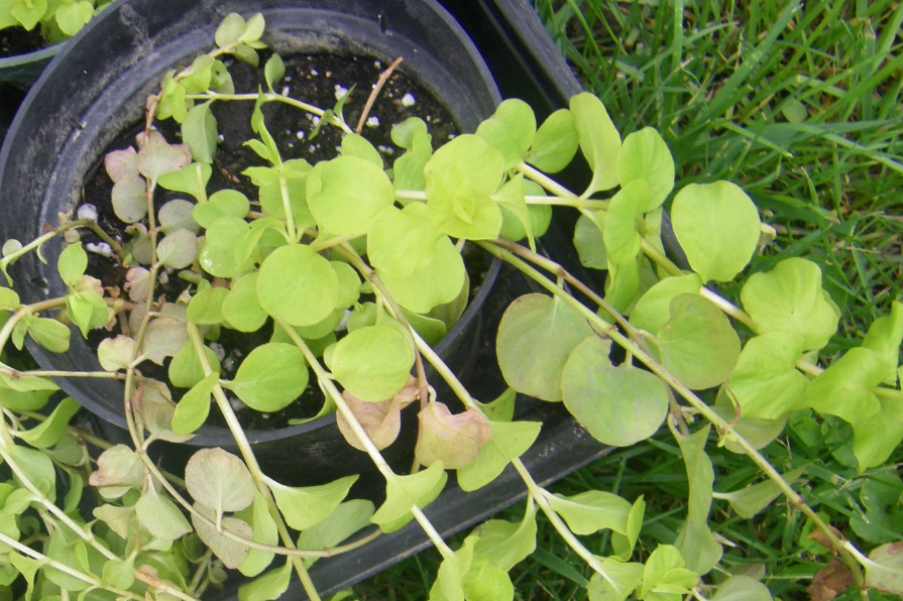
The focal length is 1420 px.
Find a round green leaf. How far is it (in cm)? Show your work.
Position in the image: (611, 396)
Edges: (567, 358), (655, 431)
Apparent size = √((655 - 567)² + (431 - 358)²) = 114 px
Physical size ≈ 3.1 cm
Depth = focal length × physical size / apparent size = 1420 × 3.1 / 114 = 38.6 cm
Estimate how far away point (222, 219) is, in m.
0.403
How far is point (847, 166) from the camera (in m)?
0.571
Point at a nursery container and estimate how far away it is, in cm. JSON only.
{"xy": [170, 43], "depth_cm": 46.8}
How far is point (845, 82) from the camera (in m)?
0.585
